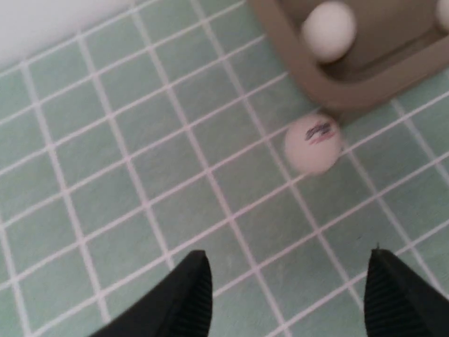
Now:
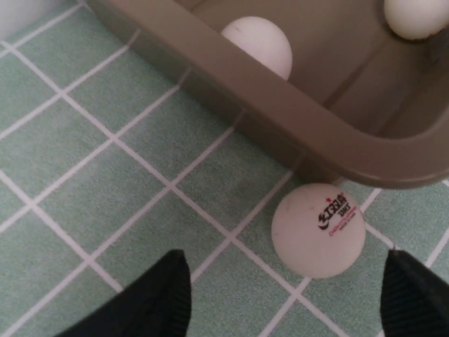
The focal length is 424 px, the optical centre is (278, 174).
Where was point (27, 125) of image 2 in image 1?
[177, 38]
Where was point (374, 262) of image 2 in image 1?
[348, 180]
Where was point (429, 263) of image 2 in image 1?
[386, 193]
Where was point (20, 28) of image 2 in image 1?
out of view
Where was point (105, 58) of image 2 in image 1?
[233, 5]
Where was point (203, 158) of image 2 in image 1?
[268, 85]
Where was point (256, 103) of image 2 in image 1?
[273, 50]
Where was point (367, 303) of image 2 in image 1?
[332, 201]
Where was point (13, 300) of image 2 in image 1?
[142, 132]
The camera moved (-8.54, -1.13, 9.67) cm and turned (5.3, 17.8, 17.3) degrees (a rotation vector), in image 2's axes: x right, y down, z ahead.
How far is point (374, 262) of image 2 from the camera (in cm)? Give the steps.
Same point in image 1: (348, 180)
Lens distortion: small
Without the rotation = (348, 180) rotated by (-5.3, -17.8, -17.3) degrees = (222, 218)
Shift in x = 222 − 374 = -152 px
Pixels from centre = 222 − 278 = -56 px
Depth = (focal length × move right − pixels from centre × move ahead) / shift = (424 × (-8.54) − (-56) × 9.67) / (-152) = (-3620.96 − (-541.52)) / (-152) = -3079.44 / (-152) = 20.3 cm
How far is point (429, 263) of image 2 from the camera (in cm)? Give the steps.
Same point in image 1: (386, 193)
Lens distortion: small
Without the rotation = (386, 193) rotated by (-5.3, -17.8, -17.3) degrees = (261, 218)
Shift in x = 261 − 429 = -168 px
Pixels from centre = 261 − 278 = -17 px
Depth = (focal length × move right − pixels from centre × move ahead) / shift = (424 × (-8.54) − (-17) × 9.67) / (-168) = (-3620.96 − (-164.39)) / (-168) = -3456.57 / (-168) = 20.6 cm
